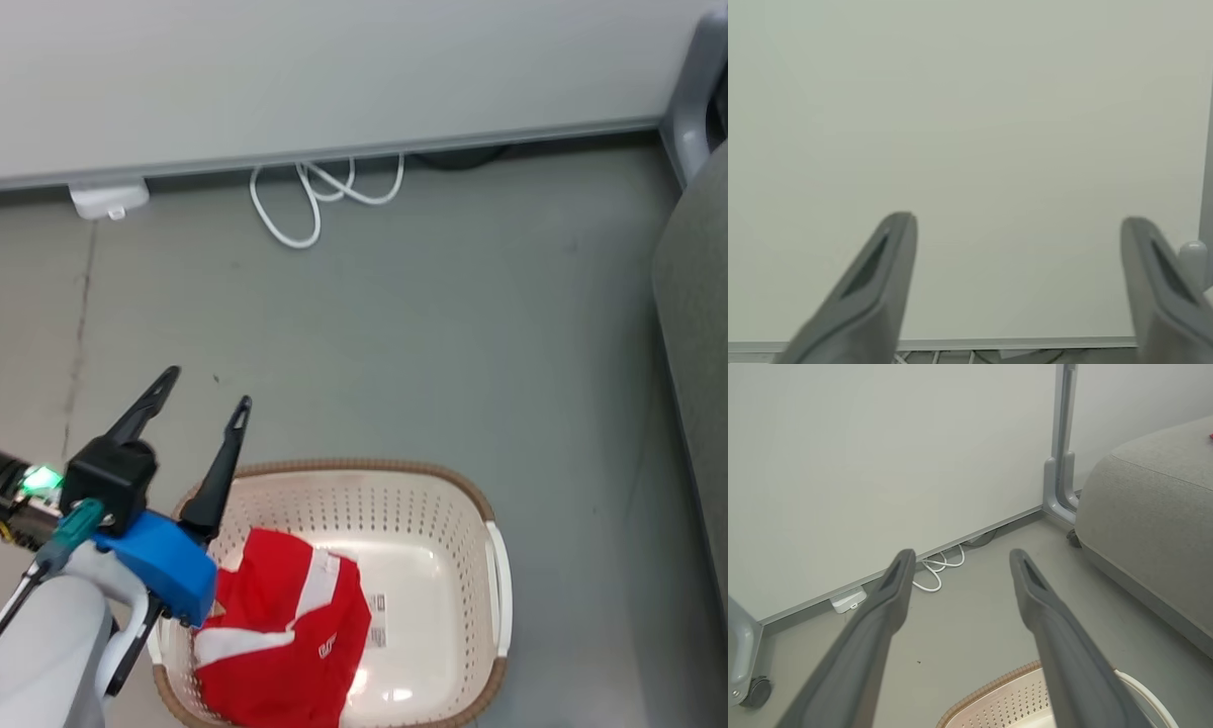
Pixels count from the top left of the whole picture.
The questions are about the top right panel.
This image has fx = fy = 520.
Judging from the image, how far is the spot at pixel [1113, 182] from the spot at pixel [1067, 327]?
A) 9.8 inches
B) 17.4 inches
A

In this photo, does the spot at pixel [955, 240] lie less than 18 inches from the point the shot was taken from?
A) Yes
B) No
B

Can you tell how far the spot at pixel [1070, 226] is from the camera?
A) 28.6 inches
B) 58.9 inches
A

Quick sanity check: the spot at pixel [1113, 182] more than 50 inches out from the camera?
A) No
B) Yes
A

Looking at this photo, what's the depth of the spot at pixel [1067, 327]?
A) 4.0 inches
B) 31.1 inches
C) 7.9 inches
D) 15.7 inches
B

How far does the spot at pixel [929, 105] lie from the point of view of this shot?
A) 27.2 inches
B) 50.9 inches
A

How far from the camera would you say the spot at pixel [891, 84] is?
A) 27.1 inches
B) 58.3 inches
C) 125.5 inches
A

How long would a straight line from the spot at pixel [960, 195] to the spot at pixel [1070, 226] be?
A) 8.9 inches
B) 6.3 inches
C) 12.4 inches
B

